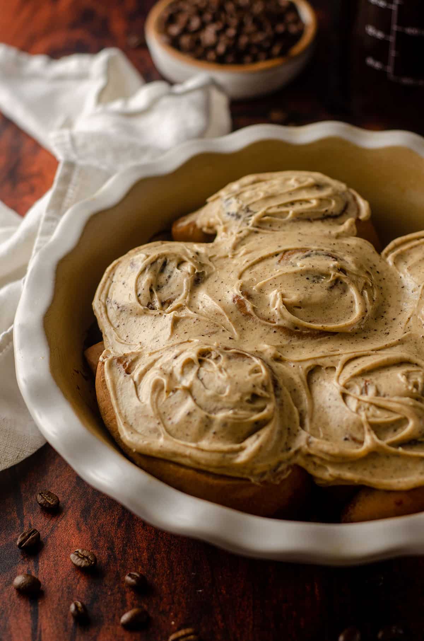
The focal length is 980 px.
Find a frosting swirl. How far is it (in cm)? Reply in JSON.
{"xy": [282, 203], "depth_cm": 50.5}
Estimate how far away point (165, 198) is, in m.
0.539
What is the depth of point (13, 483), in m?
0.478
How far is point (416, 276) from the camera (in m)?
0.474
